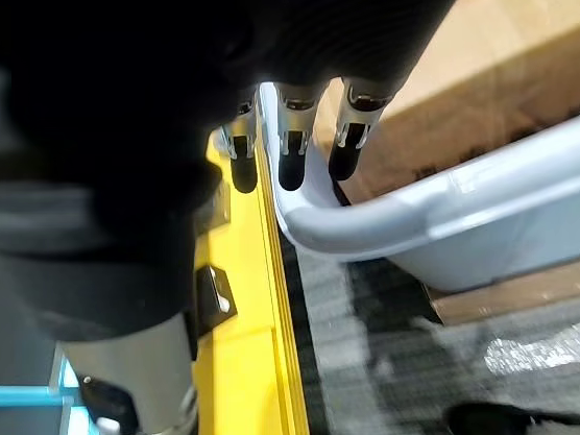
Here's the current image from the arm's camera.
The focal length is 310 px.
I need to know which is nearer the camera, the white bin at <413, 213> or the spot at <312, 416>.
Pretty sure it's the white bin at <413, 213>.
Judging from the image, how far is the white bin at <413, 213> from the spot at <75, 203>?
I'd say 16 centimeters.
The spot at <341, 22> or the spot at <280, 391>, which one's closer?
It's the spot at <341, 22>.
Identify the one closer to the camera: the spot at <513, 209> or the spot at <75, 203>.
the spot at <75, 203>
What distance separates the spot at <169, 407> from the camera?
It's roughly 9 centimeters from the lens.
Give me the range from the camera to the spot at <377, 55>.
Looks like 7 centimeters.
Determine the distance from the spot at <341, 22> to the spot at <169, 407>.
I'd say 10 centimeters.
